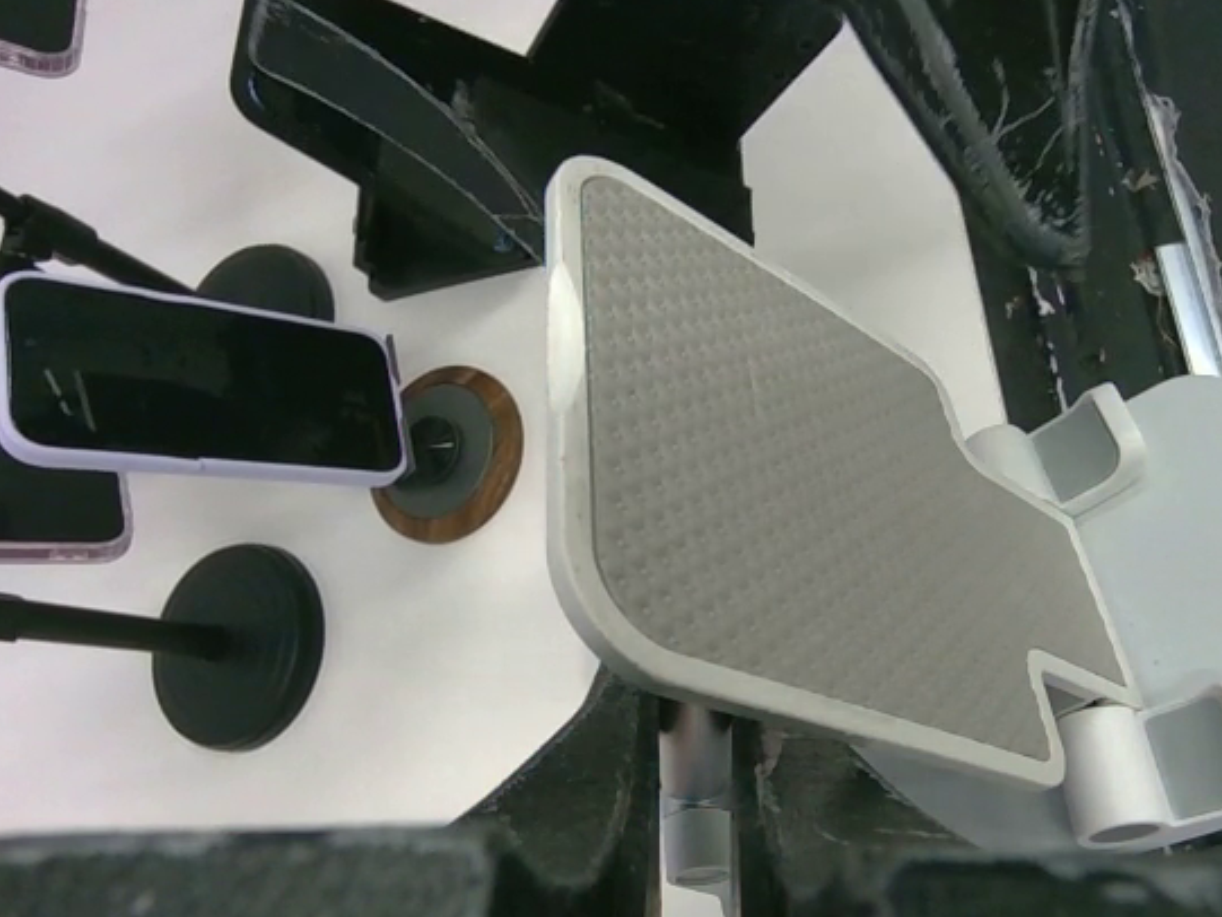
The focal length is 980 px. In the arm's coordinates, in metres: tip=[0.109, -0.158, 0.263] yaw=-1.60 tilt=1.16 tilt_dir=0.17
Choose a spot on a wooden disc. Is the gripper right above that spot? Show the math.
Wooden disc: at (448, 446)
Going straight down, the gripper lands at: (980, 712)
Gap right in the picture ≈ -0.250 m
Gap up in the picture ≈ 0.138 m
Picture right, in the arm's axes = (cos(yaw), sin(yaw)) = (cos(-1.60), sin(-1.60)) = (-0.029, -1.000)
Picture up, in the arm's axes = (-sin(yaw), cos(yaw)) = (1.000, -0.029)
Move = gap right · picture right + gap up · picture up = -0.250 · (-0.029, -1.000) + 0.138 · (1.000, -0.029) = (0.145, 0.246) m
New position = tip + move = (0.109, -0.158) + (0.145, 0.246) = (0.254, 0.088) m
Distance to move = √(0.145² + 0.246²) = 0.286 m
Lined up (within 0.02 m)? 0.286 ≥ 0.02, so no
